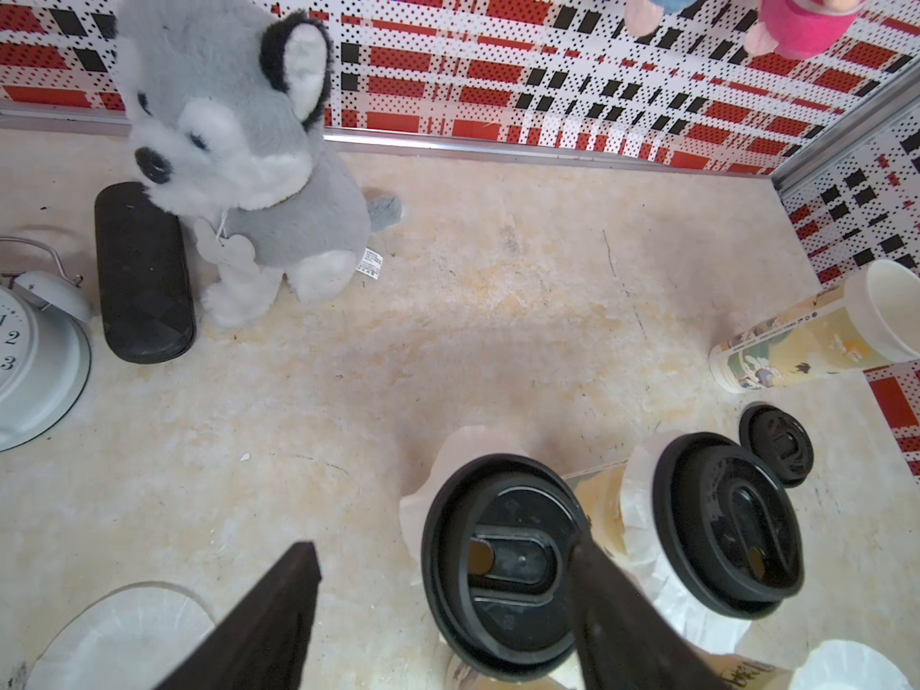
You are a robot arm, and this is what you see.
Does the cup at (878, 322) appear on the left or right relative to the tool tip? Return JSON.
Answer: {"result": "right"}
